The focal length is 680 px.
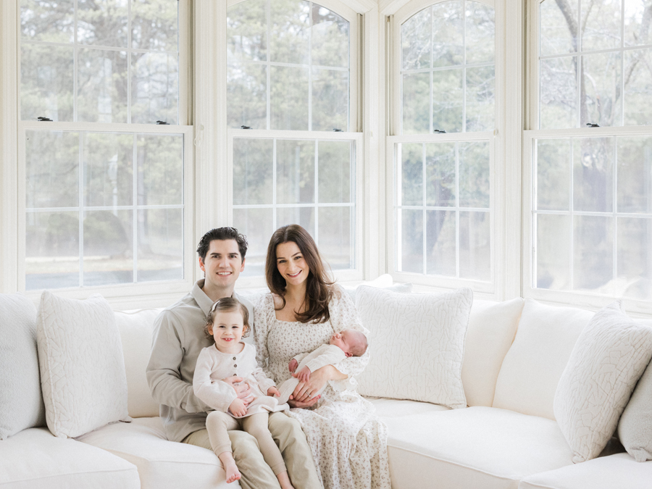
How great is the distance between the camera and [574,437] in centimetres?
232

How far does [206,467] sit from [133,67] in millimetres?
2343

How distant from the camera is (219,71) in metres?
3.88

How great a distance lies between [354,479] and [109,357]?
1058 millimetres

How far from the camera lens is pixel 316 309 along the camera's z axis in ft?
9.24

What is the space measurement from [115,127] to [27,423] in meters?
1.76

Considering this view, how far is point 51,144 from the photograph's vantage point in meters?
3.52

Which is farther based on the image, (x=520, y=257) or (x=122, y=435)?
(x=520, y=257)

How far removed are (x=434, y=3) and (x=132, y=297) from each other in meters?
2.53

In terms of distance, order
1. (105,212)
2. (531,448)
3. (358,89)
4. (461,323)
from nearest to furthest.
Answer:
(531,448), (461,323), (105,212), (358,89)

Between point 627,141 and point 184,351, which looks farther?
point 627,141

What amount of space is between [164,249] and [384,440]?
1.86m

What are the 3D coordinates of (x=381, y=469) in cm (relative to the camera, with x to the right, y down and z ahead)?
(21, 84, 251)

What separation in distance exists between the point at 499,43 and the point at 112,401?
110 inches

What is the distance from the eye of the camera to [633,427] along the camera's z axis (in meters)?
2.21

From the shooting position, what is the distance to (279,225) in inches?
165

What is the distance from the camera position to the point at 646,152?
10.8 feet

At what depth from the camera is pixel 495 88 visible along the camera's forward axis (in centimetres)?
387

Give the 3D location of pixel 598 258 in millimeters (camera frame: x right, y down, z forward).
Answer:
(1409, 71, 3502)

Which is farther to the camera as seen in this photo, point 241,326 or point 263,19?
point 263,19

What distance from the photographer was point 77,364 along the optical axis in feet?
8.26

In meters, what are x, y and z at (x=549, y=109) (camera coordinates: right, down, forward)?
(1.22, -0.73, 3.68)

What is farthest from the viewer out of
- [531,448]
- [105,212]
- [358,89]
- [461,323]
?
[358,89]
